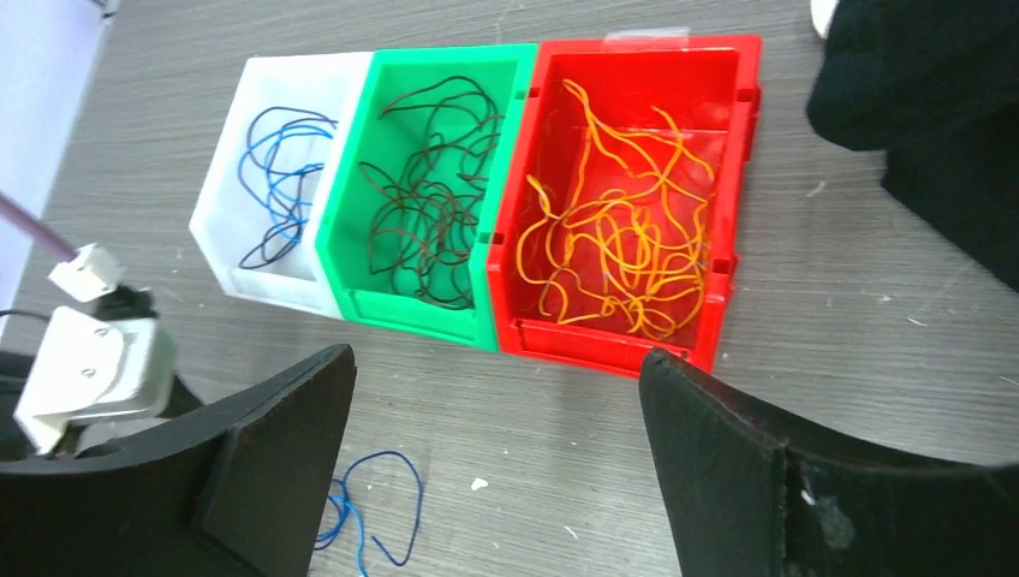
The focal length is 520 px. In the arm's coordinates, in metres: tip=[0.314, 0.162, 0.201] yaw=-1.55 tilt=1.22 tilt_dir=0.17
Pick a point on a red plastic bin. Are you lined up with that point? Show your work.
Red plastic bin: at (695, 81)
Where the gripper would land, going straight down: (610, 413)
Error right in the image ≈ 0.070 m
Error up in the image ≈ 0.175 m
Image right, in the arm's axes = (cos(yaw), sin(yaw)) = (cos(-1.55), sin(-1.55)) = (0.021, -1.000)
Image up, in the arm's axes = (-sin(yaw), cos(yaw)) = (1.000, 0.021)
Move = error right × image right + error up × image up = 0.070 × (0.021, -1.000) + 0.175 × (1.000, 0.021) = (0.176, -0.066) m
Goal = tip + move = (0.314, 0.162) + (0.176, -0.066) = (0.490, 0.096) m
Length of the move = √(0.176² + (-0.066)²) = 0.188 m
Lined up (within 0.02 m)? 0.188 ≥ 0.02, so no
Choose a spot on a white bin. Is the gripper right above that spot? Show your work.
White bin: at (313, 83)
Where the gripper would land, going straight down: (610, 413)
Error right in the image ≈ -0.194 m
Error up in the image ≈ 0.243 m
Image right, in the arm's axes = (cos(yaw), sin(yaw)) = (cos(-1.55), sin(-1.55)) = (0.021, -1.000)
Image up, in the arm's axes = (-sin(yaw), cos(yaw)) = (1.000, 0.021)
Move = error right × image right + error up × image up = -0.194 × (0.021, -1.000) + 0.243 × (1.000, 0.021) = (0.239, 0.199) m
Goal = tip + move = (0.314, 0.162) + (0.239, 0.199) = (0.553, 0.361) m
Length of the move = √(0.239² + 0.199²) = 0.311 m
Lined up (within 0.02 m)? 0.311 ≥ 0.02, so no
